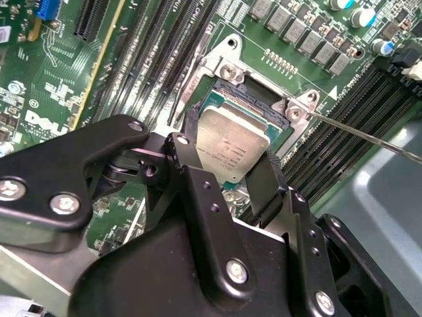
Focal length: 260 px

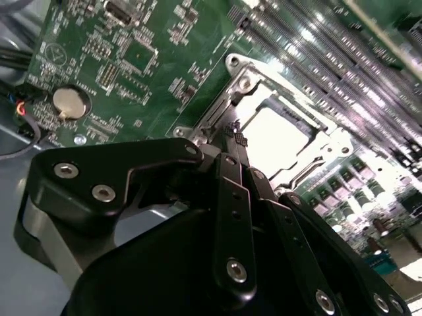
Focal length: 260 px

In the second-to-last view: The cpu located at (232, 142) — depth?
~0.149 m
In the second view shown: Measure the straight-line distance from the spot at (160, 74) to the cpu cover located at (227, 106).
~0.044 m
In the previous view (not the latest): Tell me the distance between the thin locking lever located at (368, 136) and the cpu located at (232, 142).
~0.067 m
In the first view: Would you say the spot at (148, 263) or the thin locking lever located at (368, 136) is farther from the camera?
the thin locking lever located at (368, 136)
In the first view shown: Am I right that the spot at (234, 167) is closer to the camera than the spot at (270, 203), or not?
nope
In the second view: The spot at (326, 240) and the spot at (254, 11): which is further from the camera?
the spot at (254, 11)
